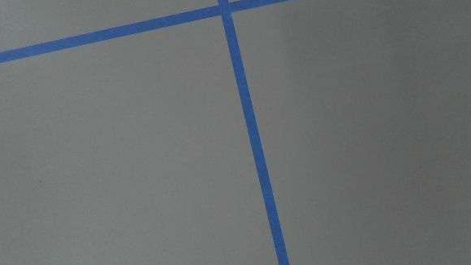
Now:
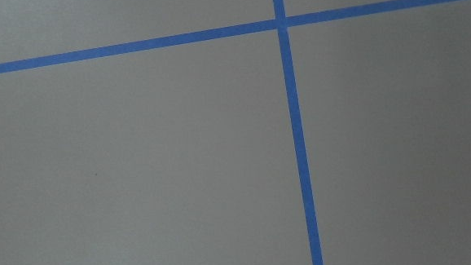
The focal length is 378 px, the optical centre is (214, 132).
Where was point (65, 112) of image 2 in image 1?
[1, 117]
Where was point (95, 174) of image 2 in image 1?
[40, 182]
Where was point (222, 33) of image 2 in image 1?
[165, 23]
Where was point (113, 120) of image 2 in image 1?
[55, 121]
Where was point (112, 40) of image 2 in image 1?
[47, 36]
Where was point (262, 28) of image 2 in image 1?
[206, 15]
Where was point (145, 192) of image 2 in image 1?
[96, 196]
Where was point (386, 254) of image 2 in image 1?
[347, 233]
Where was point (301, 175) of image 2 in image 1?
[258, 162]
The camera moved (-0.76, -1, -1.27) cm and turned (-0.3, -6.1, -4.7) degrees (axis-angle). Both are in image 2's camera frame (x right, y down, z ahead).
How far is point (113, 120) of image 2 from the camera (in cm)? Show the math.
Same point in image 1: (55, 121)
Lens distortion: small
Corrected for the turn = (55, 121) rotated by (0.3, 6.1, 4.7) degrees = (102, 109)
Disparity in x = 102 - 113 = -11 px
Pixels from centre = 102 - 214 = -112 px
Depth = (focal length × move right - pixels from centre × move ahead) / disparity = (378 × (-0.76) - (-112) × (-1.27)) / (-11) = (-287.28 - 142.24) / (-11) = -429.52 / (-11) = 39.0 cm
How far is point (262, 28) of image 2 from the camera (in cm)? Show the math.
Same point in image 1: (206, 15)
Lens distortion: small
Corrected for the turn = (206, 15) rotated by (0.3, 6.1, 4.7) degrees = (256, 14)
Disparity in y = 14 - 28 = -14 px
Pixels from centre = 14 - 132 = -118 px
Depth = (focal length × move down - pixels from centre × move ahead) / disparity = (378 × (-1) - (-118) × (-1.27)) / (-14) = (-378 - 149.86) / (-14) = -527.86 / (-14) = 37.7 cm
